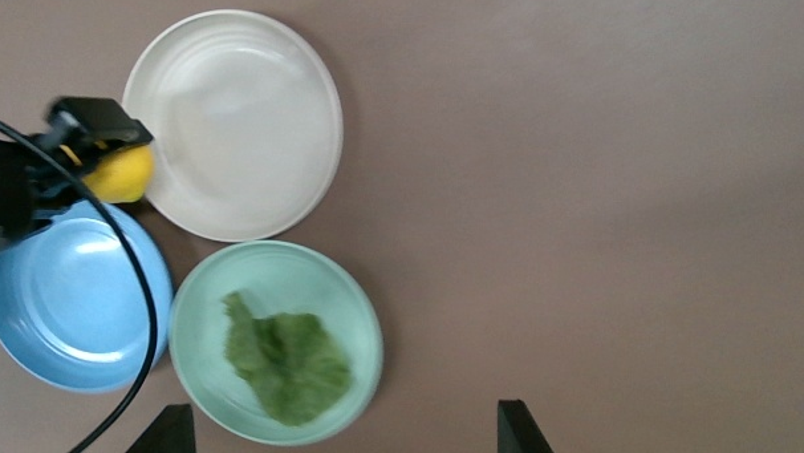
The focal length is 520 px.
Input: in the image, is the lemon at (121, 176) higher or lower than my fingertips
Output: Higher
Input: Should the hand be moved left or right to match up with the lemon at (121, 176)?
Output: Left
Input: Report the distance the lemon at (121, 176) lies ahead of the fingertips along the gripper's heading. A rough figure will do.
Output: About 22 cm
